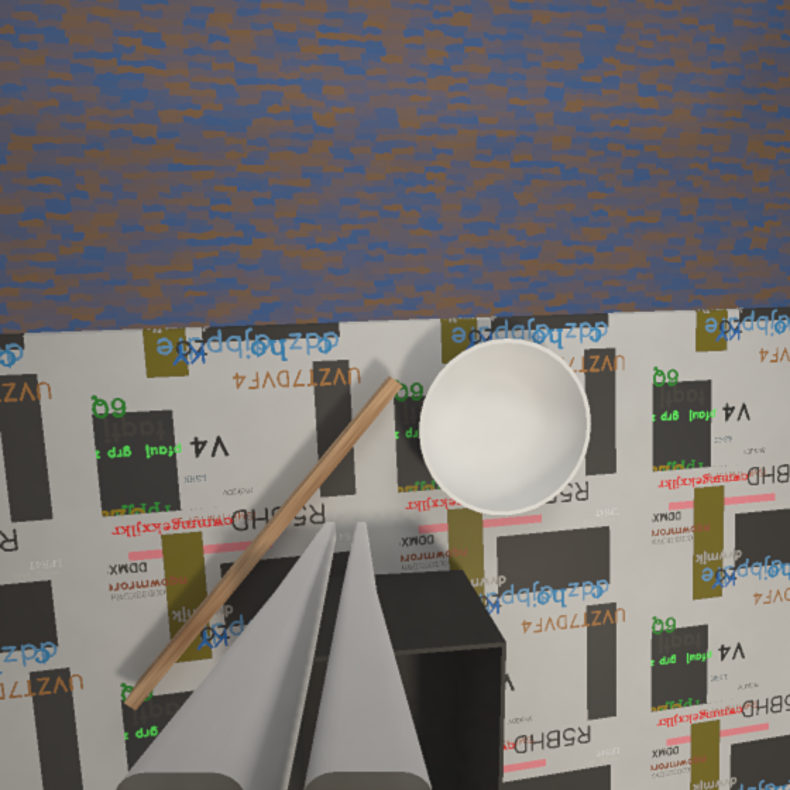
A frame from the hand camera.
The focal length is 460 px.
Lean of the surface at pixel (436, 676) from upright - 90°
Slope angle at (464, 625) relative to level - 90°
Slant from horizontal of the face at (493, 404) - 0°
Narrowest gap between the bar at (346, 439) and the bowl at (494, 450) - 1.9 centimetres
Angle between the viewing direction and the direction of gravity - 9°
